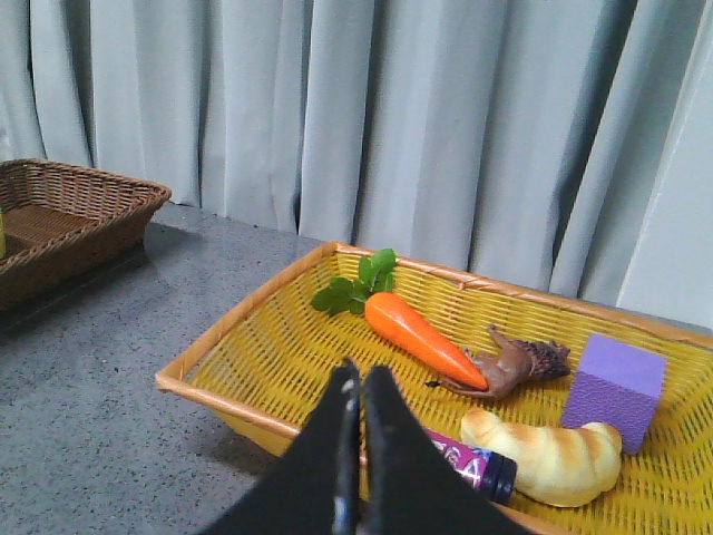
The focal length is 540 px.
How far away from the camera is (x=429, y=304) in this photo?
1.851 feet

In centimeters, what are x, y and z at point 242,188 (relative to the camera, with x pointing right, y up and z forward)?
(-16.6, 9.4, 76.6)

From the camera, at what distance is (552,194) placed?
663mm

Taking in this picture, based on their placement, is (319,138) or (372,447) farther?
(319,138)

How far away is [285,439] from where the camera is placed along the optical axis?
1.116 ft

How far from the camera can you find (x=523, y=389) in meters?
0.49

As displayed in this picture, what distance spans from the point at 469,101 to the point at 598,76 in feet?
0.47

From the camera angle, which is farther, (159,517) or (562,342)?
(562,342)

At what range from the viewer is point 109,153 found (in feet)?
2.68

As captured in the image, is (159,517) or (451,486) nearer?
(451,486)

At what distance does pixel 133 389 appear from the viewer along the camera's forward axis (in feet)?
1.45

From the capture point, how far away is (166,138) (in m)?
0.79

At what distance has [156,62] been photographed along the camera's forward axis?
0.74 meters

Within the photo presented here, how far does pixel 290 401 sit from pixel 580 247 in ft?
1.40

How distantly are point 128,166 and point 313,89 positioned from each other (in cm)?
32.3

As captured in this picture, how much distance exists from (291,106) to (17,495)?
51.4 cm

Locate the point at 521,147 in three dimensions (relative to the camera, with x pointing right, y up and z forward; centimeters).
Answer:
(19.4, 13.1, 66.1)

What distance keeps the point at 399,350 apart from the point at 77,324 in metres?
0.30

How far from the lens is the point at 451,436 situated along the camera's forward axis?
1.406 feet

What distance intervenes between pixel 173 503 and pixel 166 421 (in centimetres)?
7.6

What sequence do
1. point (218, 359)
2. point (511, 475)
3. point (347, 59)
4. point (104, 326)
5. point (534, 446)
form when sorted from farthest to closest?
point (347, 59), point (104, 326), point (218, 359), point (534, 446), point (511, 475)

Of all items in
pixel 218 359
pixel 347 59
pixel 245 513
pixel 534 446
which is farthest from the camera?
pixel 347 59

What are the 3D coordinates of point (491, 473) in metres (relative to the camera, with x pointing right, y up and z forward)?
(0.079, -0.131, 0.332)
